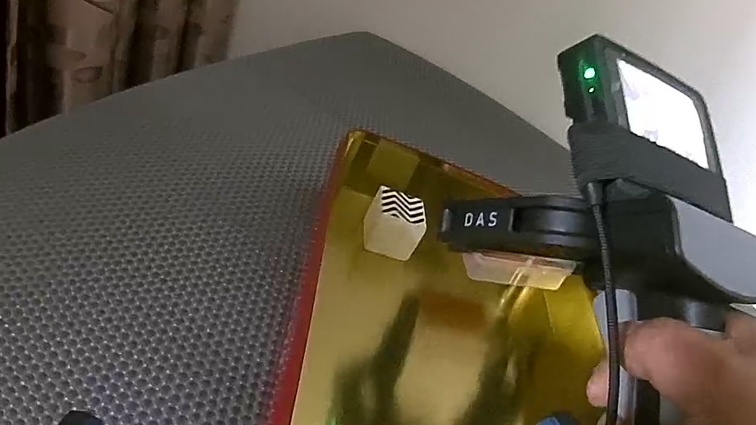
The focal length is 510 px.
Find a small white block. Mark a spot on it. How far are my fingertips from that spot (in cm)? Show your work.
Where the fingertips would meet: at (320, 400), depth ≈ 13.1 cm
Small white block: at (394, 220), depth ≈ 30.8 cm
Ahead = object depth − fingertip depth = 30.8 − 13.1 = 17.7 cm
Right of the fingertips ≈ 4.5 cm
Down from the fingertips ≈ -6.4 cm
Distance = √(ahead² + right² + down²) = √(17.7² + 4.5² + (-6.4)²) = 19.4 cm
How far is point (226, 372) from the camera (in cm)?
23.5
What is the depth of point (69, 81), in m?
0.55
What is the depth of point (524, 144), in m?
0.56
